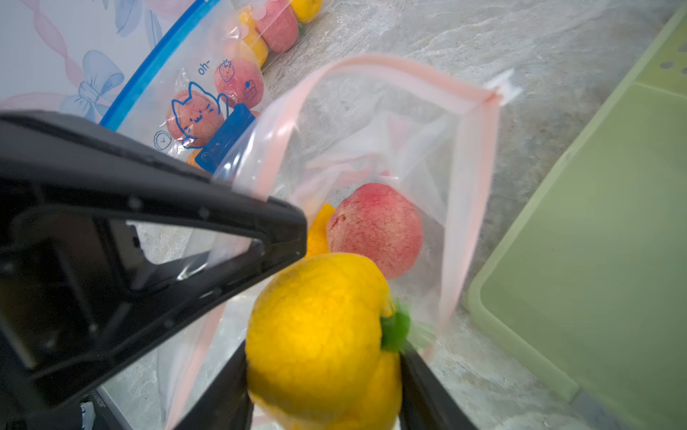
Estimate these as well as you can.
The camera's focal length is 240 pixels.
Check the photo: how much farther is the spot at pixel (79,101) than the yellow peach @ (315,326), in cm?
36.6 centimeters.
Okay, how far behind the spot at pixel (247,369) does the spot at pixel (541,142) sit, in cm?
17.5 centimeters.
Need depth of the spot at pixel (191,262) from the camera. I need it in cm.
8.5 centimeters.
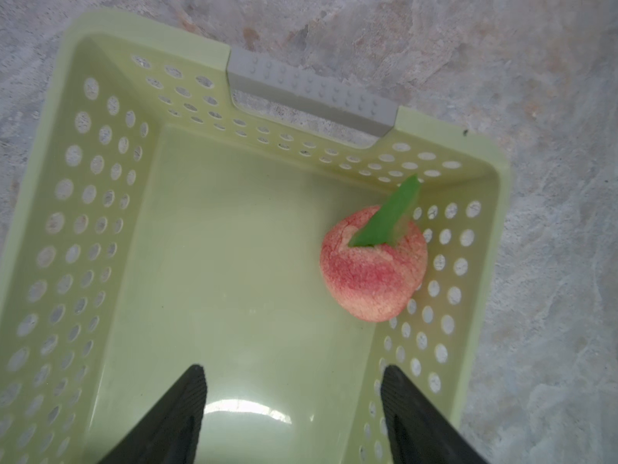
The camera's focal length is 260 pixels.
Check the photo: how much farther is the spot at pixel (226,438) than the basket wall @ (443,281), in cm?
4.2 centimeters.
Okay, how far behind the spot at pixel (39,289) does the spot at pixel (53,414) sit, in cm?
2.7 centimeters.
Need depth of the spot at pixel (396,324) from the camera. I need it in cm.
18.6 centimeters.
